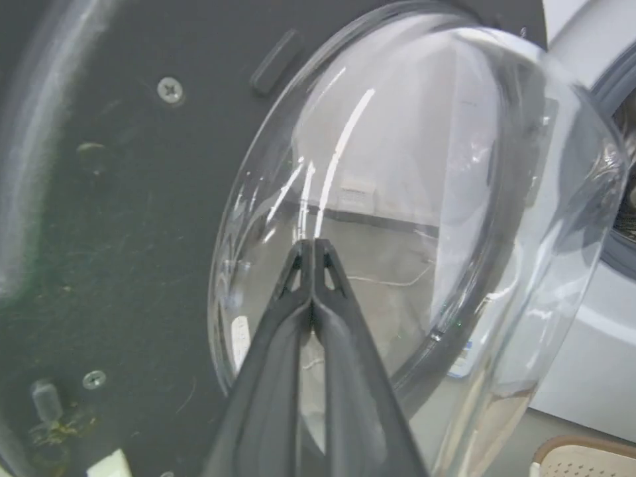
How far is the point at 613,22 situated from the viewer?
0.29m

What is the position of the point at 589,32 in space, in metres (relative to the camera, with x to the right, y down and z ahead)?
(0.273, -0.207, 0.301)

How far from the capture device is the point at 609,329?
0.42m

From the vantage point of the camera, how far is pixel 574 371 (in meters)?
0.48

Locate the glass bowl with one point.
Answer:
[416, 198]

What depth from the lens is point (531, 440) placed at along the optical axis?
0.54 metres

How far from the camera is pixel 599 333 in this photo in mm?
429

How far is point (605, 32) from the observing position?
29.5 centimetres

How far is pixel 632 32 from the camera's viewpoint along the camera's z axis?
28.5cm

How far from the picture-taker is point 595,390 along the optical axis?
18.68 inches
